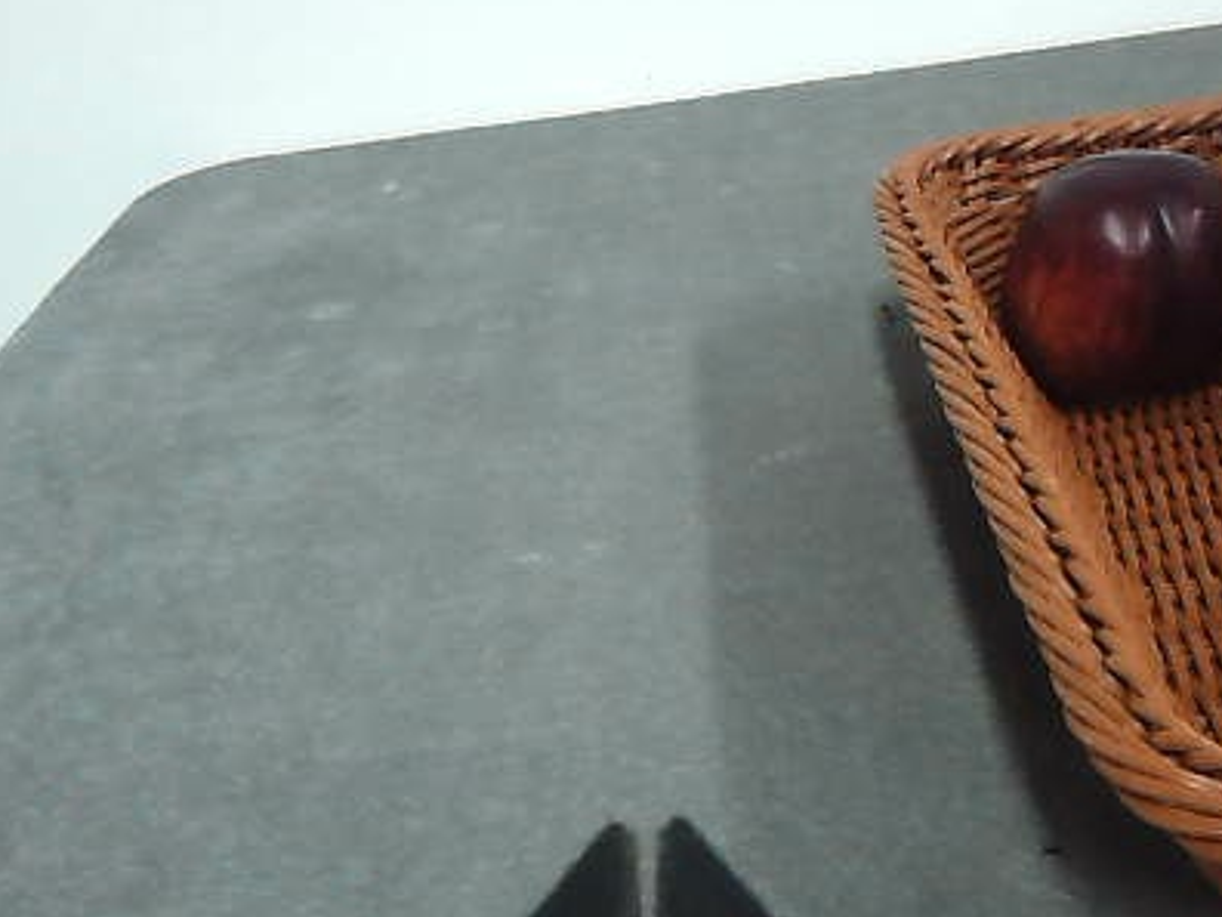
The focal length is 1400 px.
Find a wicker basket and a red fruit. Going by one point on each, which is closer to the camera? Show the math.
Wicker basket: pixel (1214, 563), depth ≈ 31.6 cm
Red fruit: pixel (1124, 276), depth ≈ 34.8 cm
Compare the depths: 31.6 < 34.8
Closer to the camera: wicker basket
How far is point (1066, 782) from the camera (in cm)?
28.0
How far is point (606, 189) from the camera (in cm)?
61.7
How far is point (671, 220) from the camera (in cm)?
57.4
